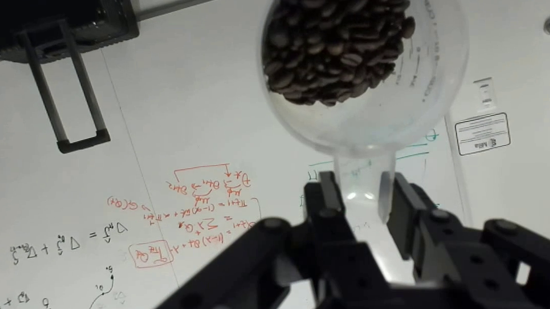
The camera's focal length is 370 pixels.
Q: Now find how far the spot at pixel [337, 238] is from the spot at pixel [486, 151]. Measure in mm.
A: 577 mm.
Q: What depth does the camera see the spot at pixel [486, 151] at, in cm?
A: 58.9 cm.
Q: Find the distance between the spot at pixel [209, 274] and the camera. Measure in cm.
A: 9.9 cm.
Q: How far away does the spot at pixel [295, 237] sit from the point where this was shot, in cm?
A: 11.9 cm.
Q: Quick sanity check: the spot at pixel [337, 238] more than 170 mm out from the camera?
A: No.
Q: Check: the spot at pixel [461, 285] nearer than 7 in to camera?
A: Yes.
